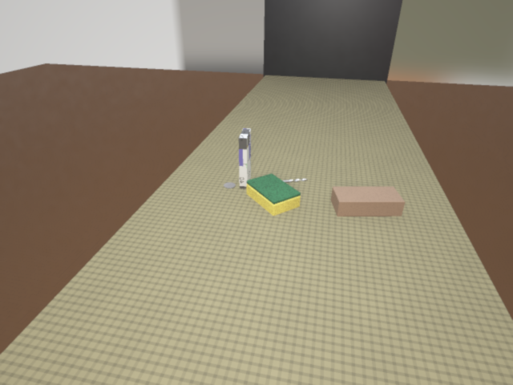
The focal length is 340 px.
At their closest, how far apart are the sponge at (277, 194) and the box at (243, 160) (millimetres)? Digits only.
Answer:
15
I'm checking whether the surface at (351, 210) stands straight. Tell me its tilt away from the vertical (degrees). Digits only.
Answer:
0
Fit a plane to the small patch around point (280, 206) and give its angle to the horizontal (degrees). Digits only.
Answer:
89
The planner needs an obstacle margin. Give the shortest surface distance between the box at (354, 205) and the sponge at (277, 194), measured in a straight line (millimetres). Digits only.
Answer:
62
